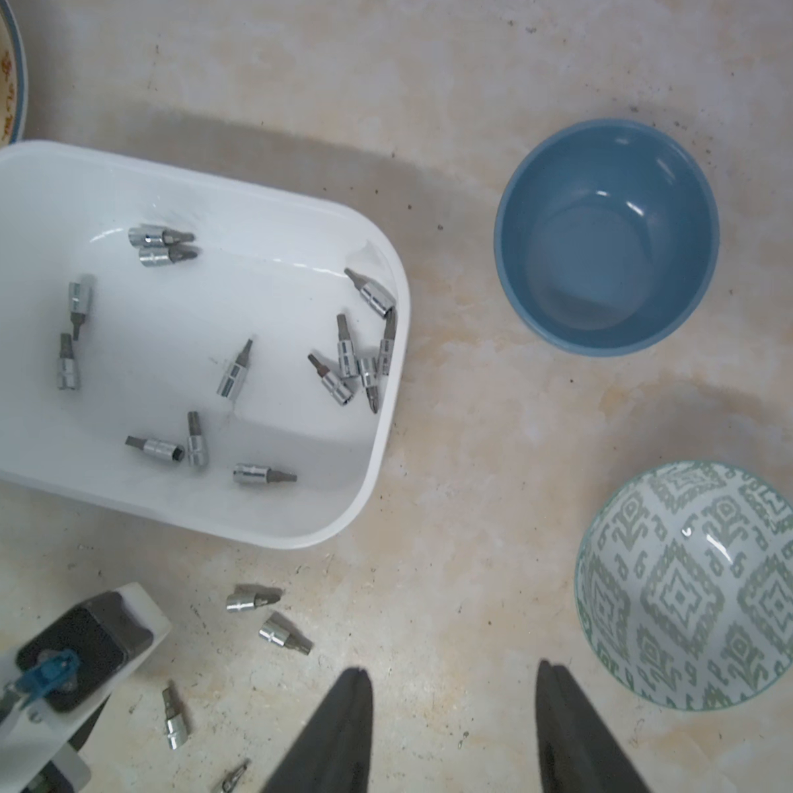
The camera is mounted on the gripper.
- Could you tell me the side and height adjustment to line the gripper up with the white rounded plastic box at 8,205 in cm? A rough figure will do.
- 24 cm to the left, then 8 cm up.
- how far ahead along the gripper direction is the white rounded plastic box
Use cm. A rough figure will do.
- 19 cm.
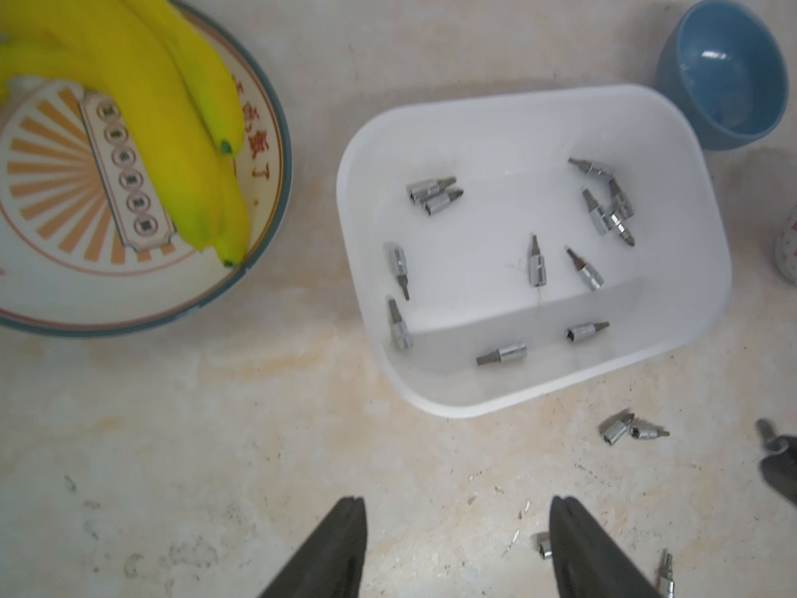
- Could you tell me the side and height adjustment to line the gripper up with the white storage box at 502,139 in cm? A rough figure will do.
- 4 cm to the right, then 8 cm up.
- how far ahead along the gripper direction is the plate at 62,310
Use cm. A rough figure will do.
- 10 cm.
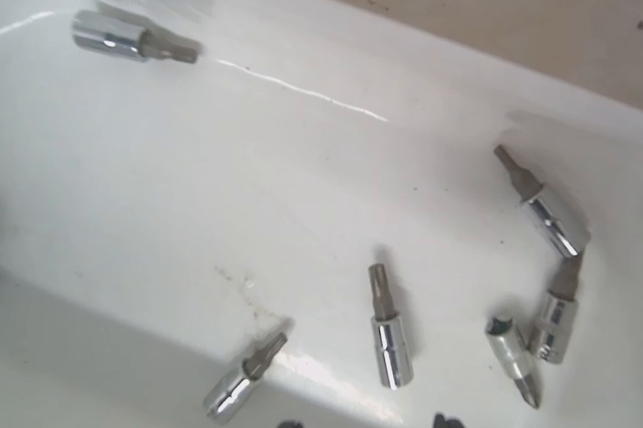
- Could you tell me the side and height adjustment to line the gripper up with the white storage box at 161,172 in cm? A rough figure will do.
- 7 cm to the left, then 2 cm up.
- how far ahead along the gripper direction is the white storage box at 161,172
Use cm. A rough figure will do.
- 7 cm.
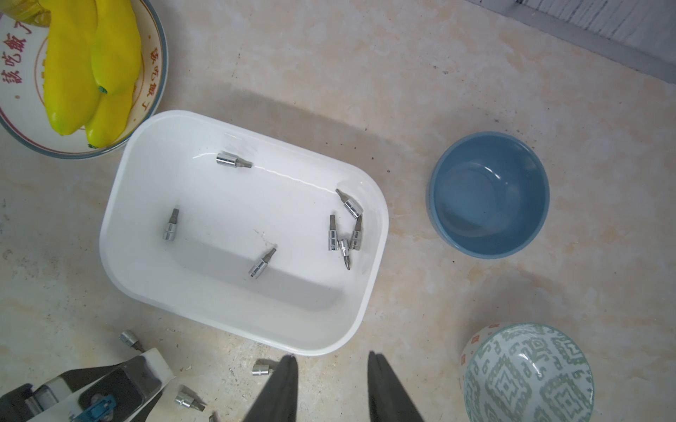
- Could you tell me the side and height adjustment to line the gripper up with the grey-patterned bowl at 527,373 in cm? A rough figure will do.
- 21 cm to the right, then 16 cm down.
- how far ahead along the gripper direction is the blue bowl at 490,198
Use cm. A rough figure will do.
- 19 cm.
